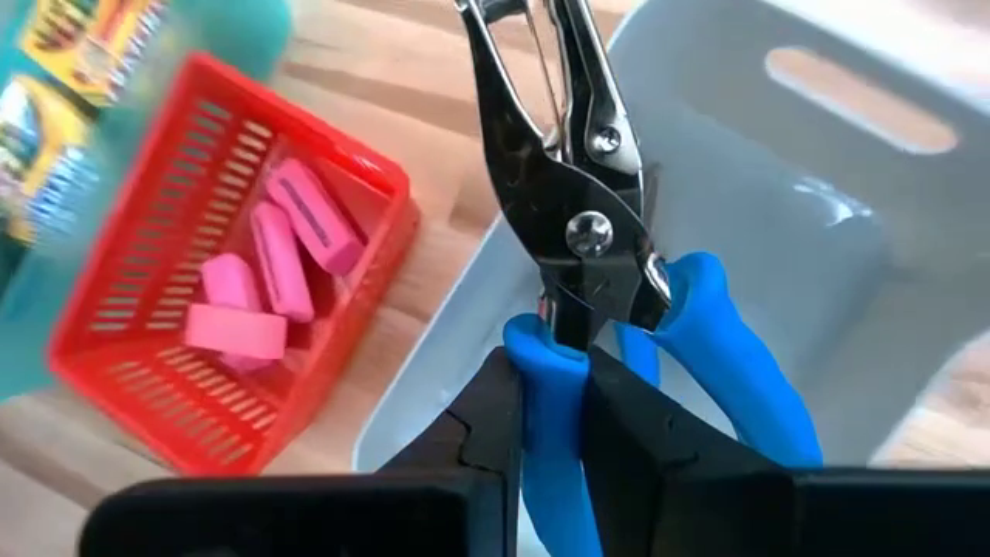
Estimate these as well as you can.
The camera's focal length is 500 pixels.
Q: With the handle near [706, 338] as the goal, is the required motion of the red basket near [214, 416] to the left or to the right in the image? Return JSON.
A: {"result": "right"}
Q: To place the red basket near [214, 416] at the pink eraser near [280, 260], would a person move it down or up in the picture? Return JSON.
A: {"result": "up"}
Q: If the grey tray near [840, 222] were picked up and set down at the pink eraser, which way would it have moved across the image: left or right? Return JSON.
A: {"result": "left"}
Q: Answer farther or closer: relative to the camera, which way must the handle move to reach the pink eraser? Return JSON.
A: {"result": "farther"}
